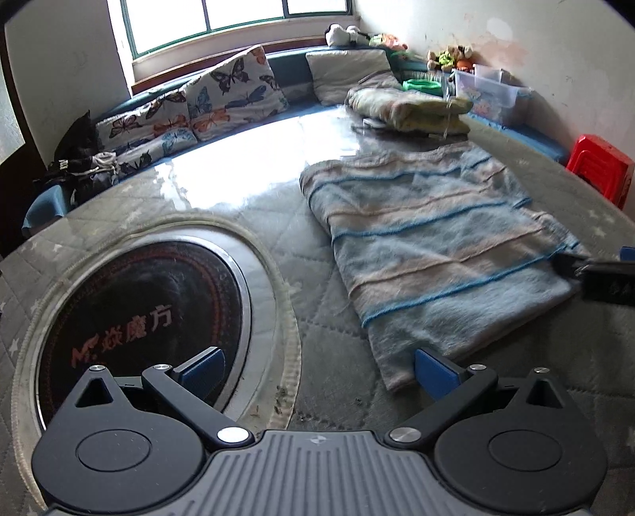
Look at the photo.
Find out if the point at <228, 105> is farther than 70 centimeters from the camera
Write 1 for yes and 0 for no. 1
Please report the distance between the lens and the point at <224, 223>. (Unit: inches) About 10.8 inches
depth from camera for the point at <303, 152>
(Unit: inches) About 14.4 inches
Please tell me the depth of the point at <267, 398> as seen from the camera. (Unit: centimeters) About 15.8 centimeters
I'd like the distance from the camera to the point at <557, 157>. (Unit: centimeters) About 97.4 centimeters
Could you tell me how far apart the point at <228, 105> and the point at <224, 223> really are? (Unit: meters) About 1.582 meters
